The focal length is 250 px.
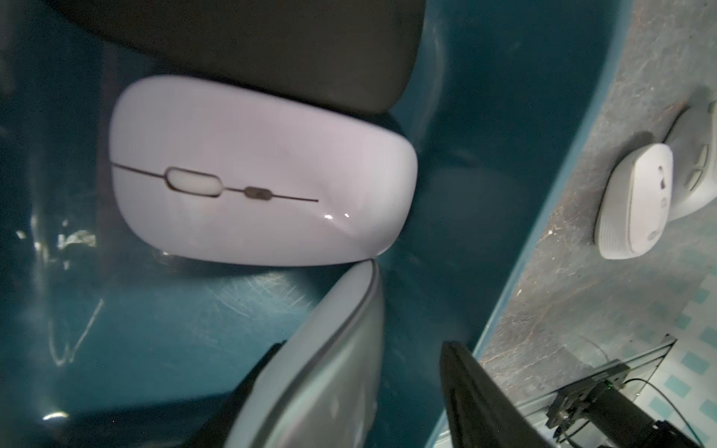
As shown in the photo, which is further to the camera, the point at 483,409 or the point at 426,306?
the point at 426,306

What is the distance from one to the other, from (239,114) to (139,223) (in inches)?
1.82

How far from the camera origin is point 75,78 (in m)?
0.074

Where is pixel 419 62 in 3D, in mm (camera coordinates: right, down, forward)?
(24, -62, 107)

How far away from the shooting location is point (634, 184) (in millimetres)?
196

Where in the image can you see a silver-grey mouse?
(322, 369)

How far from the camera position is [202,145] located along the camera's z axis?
75 mm

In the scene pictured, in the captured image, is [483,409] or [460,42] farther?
[460,42]

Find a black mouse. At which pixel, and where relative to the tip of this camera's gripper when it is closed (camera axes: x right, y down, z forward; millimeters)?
(272, 47), offset (-26, -96, -24)

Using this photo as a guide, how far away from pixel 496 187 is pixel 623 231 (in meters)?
0.204

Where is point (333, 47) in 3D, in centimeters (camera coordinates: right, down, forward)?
(-0.9, -4.9, 7.8)

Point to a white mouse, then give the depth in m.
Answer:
(263, 171), 0.082 m

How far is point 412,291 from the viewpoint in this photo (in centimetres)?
12.3

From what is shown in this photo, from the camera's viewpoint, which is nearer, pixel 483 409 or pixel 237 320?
pixel 483 409

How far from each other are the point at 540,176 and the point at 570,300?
263mm

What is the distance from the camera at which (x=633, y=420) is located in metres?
0.350

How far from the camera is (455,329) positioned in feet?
0.334

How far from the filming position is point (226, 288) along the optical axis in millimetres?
116

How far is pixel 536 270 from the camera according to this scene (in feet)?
0.711

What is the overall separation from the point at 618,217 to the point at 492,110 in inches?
7.92
